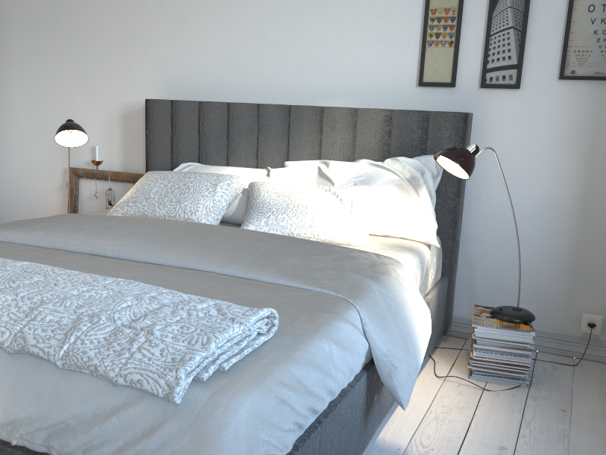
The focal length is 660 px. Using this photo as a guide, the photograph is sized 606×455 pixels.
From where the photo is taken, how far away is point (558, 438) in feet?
7.21

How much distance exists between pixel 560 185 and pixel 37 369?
7.75 feet

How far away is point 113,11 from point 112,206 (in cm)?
109

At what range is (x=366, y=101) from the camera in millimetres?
3205

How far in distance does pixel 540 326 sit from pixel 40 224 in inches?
86.4

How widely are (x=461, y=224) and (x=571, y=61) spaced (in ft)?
2.72

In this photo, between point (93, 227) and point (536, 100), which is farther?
point (536, 100)

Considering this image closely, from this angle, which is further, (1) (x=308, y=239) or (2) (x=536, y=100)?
(2) (x=536, y=100)

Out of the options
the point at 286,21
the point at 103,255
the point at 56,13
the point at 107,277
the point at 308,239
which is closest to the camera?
the point at 107,277

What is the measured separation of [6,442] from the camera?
1.38 metres

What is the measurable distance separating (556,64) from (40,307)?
235 centimetres

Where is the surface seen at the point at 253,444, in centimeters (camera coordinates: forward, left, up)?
(123, 9, -41)

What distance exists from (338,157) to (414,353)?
4.52 feet

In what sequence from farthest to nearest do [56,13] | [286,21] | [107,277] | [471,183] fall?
[56,13], [286,21], [471,183], [107,277]

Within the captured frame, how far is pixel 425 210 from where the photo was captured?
2.75 m

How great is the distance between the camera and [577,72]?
2.83m

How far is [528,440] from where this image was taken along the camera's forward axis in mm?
2177

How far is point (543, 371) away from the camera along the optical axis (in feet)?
9.15

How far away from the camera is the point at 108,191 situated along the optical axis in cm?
382

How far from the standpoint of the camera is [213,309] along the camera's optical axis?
4.80ft

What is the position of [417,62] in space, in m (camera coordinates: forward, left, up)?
(3.08, -0.53, 0.76)

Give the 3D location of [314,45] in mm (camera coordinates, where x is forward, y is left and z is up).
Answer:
(3265, -53, 883)

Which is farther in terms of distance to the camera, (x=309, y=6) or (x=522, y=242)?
(x=309, y=6)
